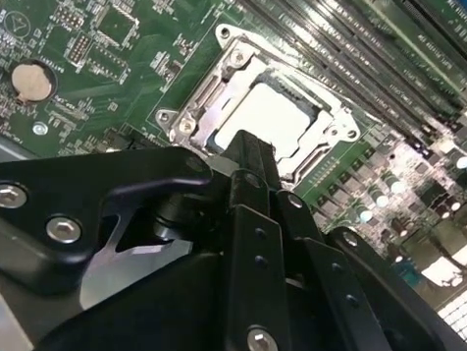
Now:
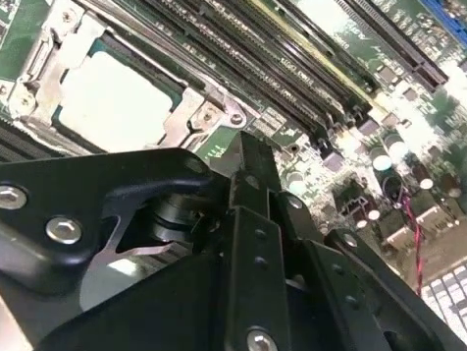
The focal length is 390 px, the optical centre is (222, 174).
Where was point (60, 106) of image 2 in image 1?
[216, 129]
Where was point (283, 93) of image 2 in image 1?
[389, 112]
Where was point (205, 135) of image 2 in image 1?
[328, 148]
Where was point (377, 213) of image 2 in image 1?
[458, 205]
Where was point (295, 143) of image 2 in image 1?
[393, 151]
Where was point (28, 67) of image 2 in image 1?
[197, 97]
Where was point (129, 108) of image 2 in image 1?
[275, 128]
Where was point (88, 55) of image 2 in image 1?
[251, 86]
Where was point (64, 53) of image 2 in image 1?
[230, 85]
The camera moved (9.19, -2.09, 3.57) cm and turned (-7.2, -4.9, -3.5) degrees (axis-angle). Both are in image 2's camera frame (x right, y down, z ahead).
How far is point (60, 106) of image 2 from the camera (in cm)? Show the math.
In image 1: (216, 129)
Lens distortion: small
Corrected for the turn = (216, 129) rotated by (7.2, 4.9, 3.5) degrees = (254, 79)
Parallax in x = 254 − 60 = 194 px
Pixels from centre = 254 − 222 = 32 px
Depth = (focal length × move right − pixels from centre × move ahead) / parallax = (390 × 9.19 − 32 × 3.57) / 194 = (3584.1 − 114.24) / 194 = 3469.86 / 194 = 17.9 cm
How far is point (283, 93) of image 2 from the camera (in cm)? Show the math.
In image 1: (389, 112)
Lens distortion: small
Corrected for the turn = (389, 112) rotated by (7.2, 4.9, 3.5) degrees = (441, 69)
Parallax in x = 441 − 283 = 158 px
Pixels from centre = 441 − 222 = 219 px
Depth = (focal length × move right − pixels from centre × move ahead) / parallax = (390 × 9.19 − 219 × 3.57) / 158 = (3584.1 − 781.83) / 158 = 2802.27 / 158 = 17.7 cm
